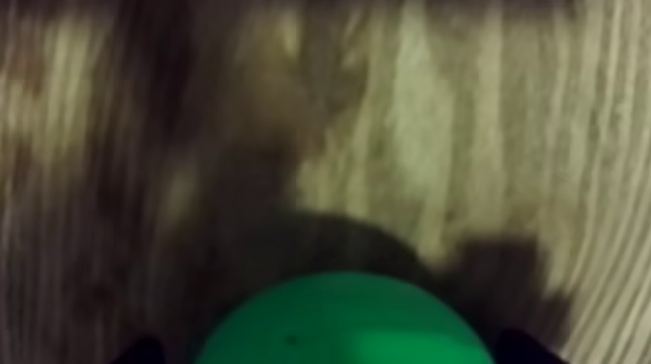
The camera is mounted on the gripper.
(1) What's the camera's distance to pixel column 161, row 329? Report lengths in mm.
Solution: 142 mm
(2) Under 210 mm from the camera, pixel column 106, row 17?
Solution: yes
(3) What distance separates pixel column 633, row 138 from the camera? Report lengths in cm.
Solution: 12.7 cm
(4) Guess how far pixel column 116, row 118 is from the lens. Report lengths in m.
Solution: 0.124 m
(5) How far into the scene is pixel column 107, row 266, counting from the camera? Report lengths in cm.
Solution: 13.7 cm
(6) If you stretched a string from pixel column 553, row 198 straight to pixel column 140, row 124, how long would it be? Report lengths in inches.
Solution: 4.1 in
